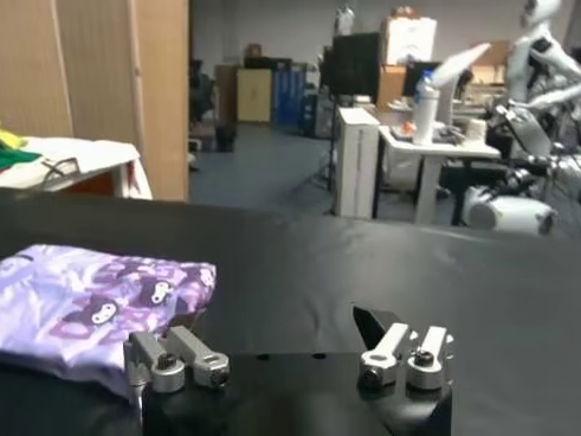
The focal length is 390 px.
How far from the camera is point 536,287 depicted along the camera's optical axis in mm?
556

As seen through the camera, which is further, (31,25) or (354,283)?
(31,25)

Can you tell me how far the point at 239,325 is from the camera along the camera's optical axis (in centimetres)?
41.9

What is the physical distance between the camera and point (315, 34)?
20.043 ft

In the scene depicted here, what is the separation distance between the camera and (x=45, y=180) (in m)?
0.943

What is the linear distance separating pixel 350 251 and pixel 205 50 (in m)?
6.390

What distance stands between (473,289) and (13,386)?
534 mm

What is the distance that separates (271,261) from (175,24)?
2.063 metres

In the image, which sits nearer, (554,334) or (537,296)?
(554,334)

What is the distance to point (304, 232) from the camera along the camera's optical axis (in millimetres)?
699

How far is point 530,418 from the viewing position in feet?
1.077

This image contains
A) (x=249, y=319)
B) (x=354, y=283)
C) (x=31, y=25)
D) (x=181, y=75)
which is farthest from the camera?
(x=181, y=75)

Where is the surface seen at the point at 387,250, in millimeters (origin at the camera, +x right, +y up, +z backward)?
(157, -53, -647)

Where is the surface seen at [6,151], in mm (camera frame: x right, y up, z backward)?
(-696, 164, -905)

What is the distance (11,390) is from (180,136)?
7.457ft

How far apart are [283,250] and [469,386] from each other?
330 millimetres

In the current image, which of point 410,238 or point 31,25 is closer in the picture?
point 410,238

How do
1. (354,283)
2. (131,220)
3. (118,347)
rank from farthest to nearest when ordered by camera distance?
(131,220)
(354,283)
(118,347)

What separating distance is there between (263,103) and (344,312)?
19.024 ft

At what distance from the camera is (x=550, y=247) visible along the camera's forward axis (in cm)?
70.3

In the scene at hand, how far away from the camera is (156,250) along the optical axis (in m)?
0.587

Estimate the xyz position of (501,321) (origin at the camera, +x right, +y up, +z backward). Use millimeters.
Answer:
(245, -121, -467)

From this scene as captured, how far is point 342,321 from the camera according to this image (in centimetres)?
44.3
